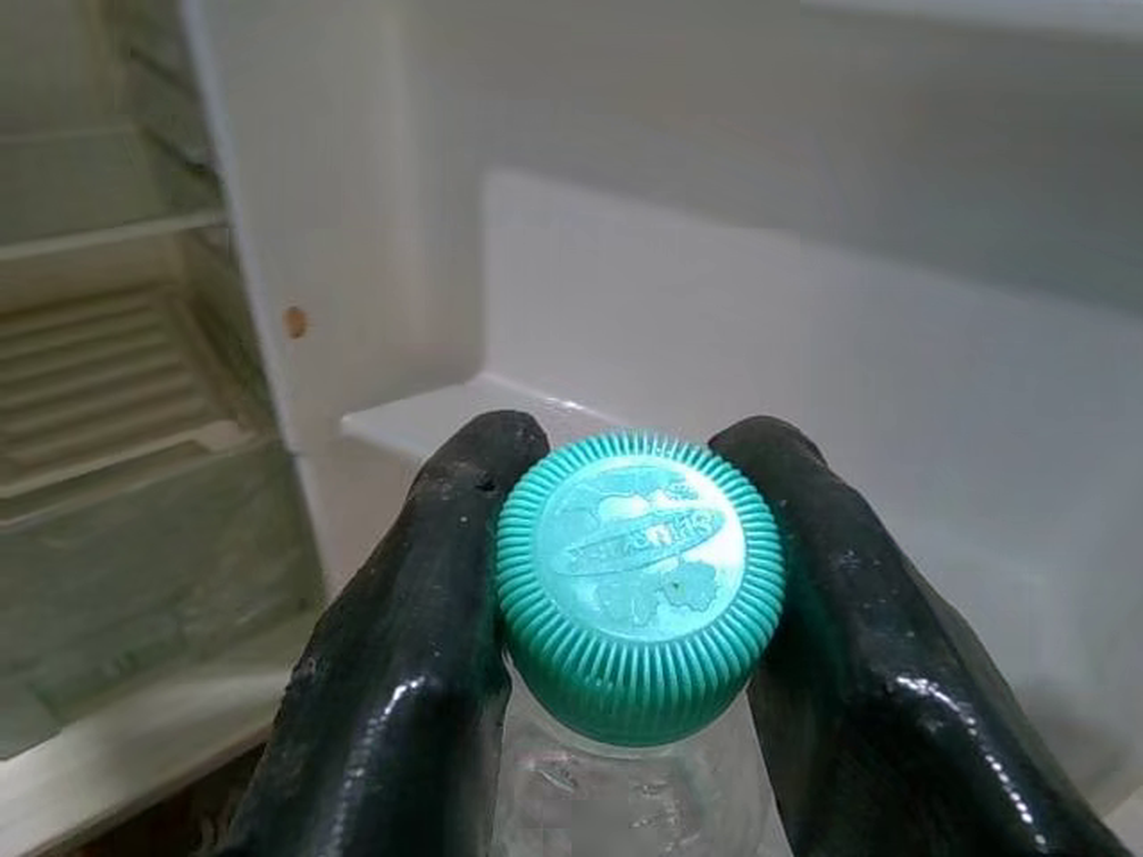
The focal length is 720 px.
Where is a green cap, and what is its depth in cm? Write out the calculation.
Pixel: (640, 570)
Edges: (639, 434), (639, 745)
Size in the image = 745 - 434 = 311 px
Physical size ≈ 3.2 cm
Distance = focal length · physical size / size in the image = 720 · 3.2 / 311 = 7.4 cm
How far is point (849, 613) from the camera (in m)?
0.062
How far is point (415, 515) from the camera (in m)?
0.073
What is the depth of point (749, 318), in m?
0.275
